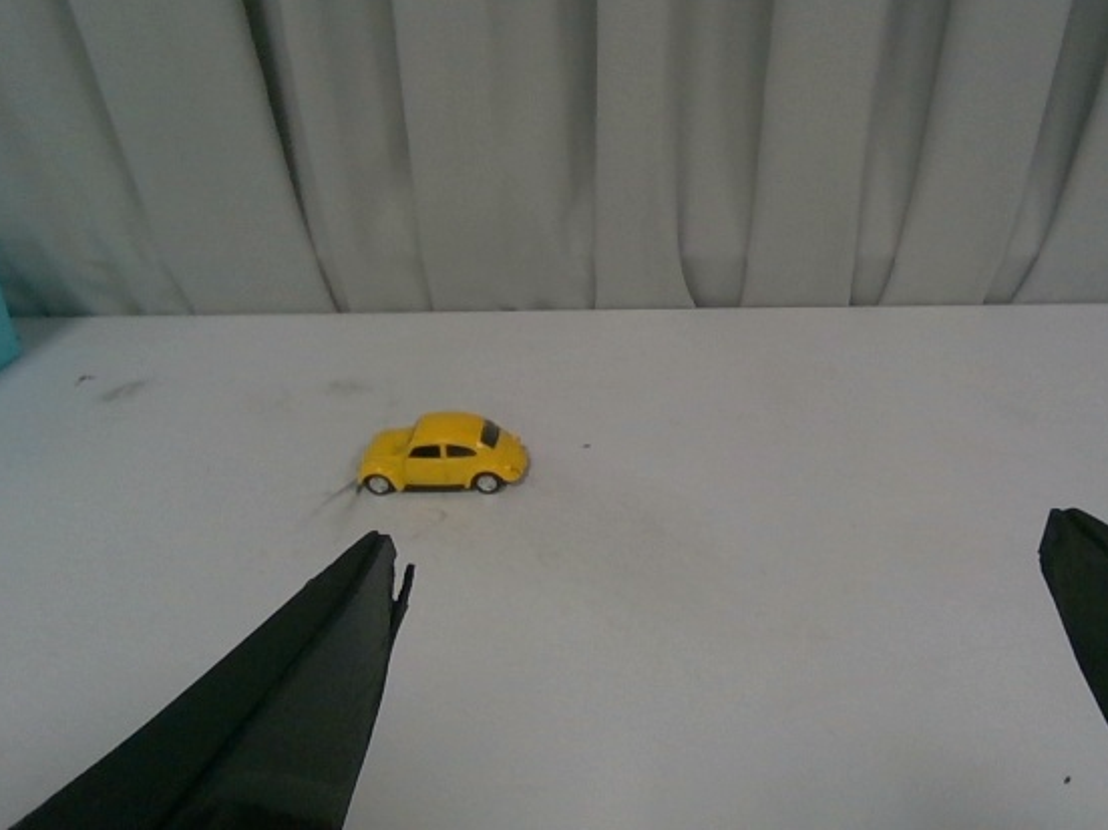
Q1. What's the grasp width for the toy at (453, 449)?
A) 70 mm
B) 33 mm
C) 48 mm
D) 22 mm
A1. C

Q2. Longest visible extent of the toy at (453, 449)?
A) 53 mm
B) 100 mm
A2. B

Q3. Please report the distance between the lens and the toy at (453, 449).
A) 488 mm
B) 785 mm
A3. A

